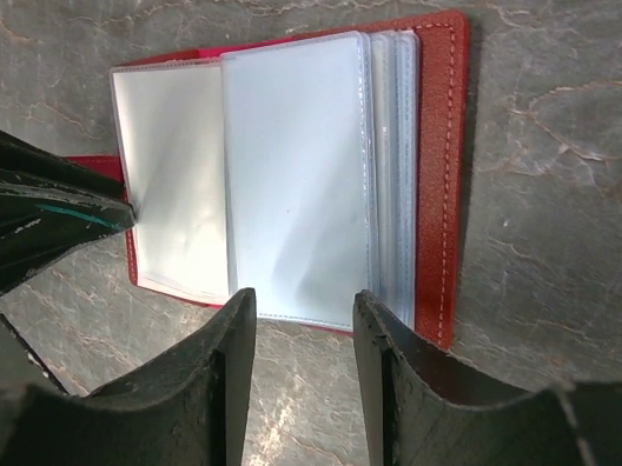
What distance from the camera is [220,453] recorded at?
8.6cm

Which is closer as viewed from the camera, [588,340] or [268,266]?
[588,340]

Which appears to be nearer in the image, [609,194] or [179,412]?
[179,412]

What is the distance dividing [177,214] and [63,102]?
10.7 centimetres

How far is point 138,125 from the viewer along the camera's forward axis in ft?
0.65

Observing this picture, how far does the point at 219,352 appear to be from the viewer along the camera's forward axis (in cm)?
9.3

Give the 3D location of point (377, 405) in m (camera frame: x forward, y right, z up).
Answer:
(0.098, 0.014, -0.037)

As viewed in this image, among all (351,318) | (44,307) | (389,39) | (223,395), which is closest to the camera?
(223,395)

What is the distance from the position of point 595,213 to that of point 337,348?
0.10 meters

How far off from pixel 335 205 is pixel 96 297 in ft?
0.55

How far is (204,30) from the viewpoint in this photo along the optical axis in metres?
0.19

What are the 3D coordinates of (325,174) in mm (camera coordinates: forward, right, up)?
(151, 5, 19)

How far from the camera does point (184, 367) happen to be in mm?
84

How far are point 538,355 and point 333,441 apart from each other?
0.283 feet

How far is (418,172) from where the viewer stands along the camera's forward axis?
0.14 meters

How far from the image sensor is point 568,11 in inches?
4.75

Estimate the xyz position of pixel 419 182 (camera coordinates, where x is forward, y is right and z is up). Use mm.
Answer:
(142, 33, 15)

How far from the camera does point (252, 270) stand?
0.17m

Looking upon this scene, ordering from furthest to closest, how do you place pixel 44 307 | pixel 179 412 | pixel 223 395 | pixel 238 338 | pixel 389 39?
pixel 44 307 > pixel 389 39 > pixel 238 338 > pixel 223 395 > pixel 179 412

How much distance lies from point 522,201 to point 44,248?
181 millimetres

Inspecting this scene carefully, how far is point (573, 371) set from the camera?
13.1 centimetres

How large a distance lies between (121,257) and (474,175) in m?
0.18
